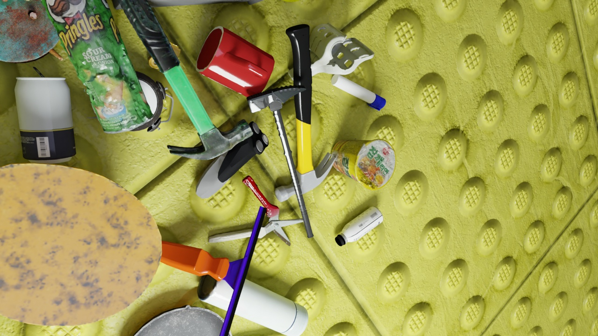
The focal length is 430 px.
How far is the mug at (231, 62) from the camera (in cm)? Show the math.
Edges: (202, 46), (269, 79)
Actual size ≈ 11.8 cm
Apparent size = √((269 − 202)² + (79 − 46)²) = 75 px
Depth = focal length × actual size ÷ apparent size = 430 × 11.8 ÷ 75 = 67.7 cm
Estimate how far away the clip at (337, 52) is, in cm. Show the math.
Edges: (310, 52), (373, 52)
Actual size ≈ 11.2 cm
Apparent size = 373 − 310 = 63 px
Depth = focal length × actual size ÷ apparent size = 430 × 11.2 ÷ 63 = 76.4 cm
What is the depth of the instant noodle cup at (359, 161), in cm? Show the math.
Edges: (333, 164), (395, 164)
Actual size ≈ 12.3 cm
Apparent size = 395 − 333 = 62 px
Depth = focal length × actual size ÷ apparent size = 430 × 12.3 ÷ 62 = 85.3 cm
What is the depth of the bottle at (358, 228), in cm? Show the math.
Edges: (336, 243), (380, 212)
Actual size ≈ 11.6 cm
Apparent size = √((380 − 336)² + (243 − 212)²) = 54 px
Depth = focal length × actual size ÷ apparent size = 430 × 11.6 ÷ 54 = 92.4 cm
